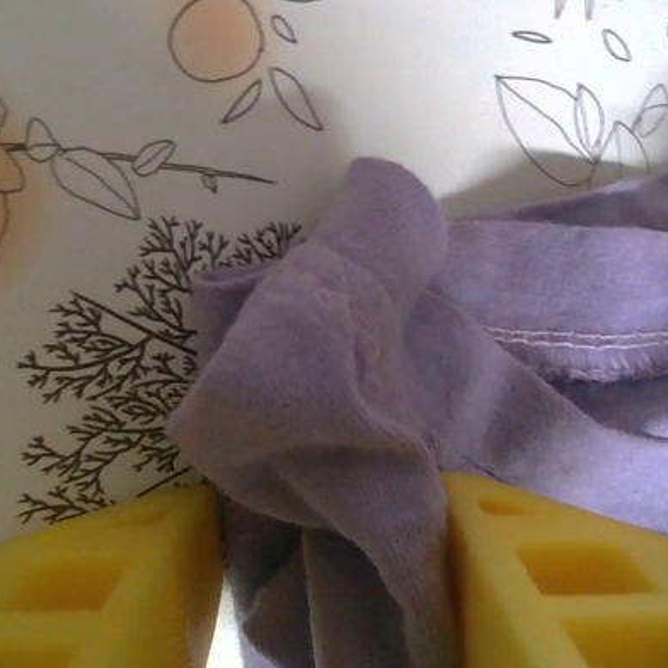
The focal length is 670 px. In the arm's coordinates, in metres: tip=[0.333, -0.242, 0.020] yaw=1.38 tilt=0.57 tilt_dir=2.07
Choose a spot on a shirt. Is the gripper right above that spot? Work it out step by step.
Shirt: pixel (338, 363)
Spot straight below the gripper: (321, 502)
Offset right in the picture ≈ -0.005 m (measured in the arm's xy plane; from this camera angle, the point appears right of the landing spot)
Offset up in the picture ≈ 0.024 m
Picture right, in the arm's axes = (cos(yaw), sin(yaw)) = (cos(1.38), sin(1.38)) = (0.190, 0.982)
Picture up, in the arm's axes = (-sin(yaw), cos(yaw)) = (-0.982, 0.190)
Move = offset right × picture right + offset up × picture up = -0.005 × (0.190, 0.982) + 0.024 × (-0.982, 0.190) = (-0.025, 0.000) m
New position = tip + move = (0.333, -0.242) + (-0.025, 0.000) = (0.308, -0.242) m
Distance to move = √((-0.025)² + 0.000²) = 0.025 m
Lined up (within 0.02 m)? 0.025 ≥ 0.02, so no
